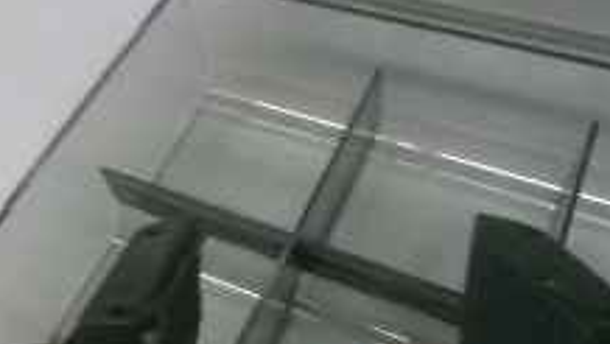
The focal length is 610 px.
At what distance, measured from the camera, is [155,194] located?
174 millimetres

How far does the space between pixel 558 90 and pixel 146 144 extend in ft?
0.378

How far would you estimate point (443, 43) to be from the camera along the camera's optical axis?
0.547 ft

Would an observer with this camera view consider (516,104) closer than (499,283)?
No

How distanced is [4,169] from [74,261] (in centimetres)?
6.1

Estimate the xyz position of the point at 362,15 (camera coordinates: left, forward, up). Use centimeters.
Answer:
(-1.5, 17.2, 4.2)

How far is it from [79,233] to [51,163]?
0.026m

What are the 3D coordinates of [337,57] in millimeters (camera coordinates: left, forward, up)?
(-9, 186, 34)

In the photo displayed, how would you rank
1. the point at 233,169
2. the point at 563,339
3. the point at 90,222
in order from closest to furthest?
the point at 563,339 < the point at 90,222 < the point at 233,169

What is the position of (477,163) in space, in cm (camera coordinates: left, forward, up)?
(-5.0, 18.2, 0.2)

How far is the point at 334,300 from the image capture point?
16.4cm

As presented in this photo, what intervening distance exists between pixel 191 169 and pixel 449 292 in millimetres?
89

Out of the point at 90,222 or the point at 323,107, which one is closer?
the point at 90,222

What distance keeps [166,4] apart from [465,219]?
105 millimetres

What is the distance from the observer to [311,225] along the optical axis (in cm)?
16.0

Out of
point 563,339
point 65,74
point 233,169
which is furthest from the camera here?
point 65,74

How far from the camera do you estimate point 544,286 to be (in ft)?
0.251

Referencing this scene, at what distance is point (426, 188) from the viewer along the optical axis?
18.2 cm

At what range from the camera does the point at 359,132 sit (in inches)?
6.94

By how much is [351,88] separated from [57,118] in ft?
0.348

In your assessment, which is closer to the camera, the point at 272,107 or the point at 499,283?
the point at 499,283

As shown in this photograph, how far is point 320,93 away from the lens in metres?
0.200

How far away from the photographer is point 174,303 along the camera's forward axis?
81 millimetres
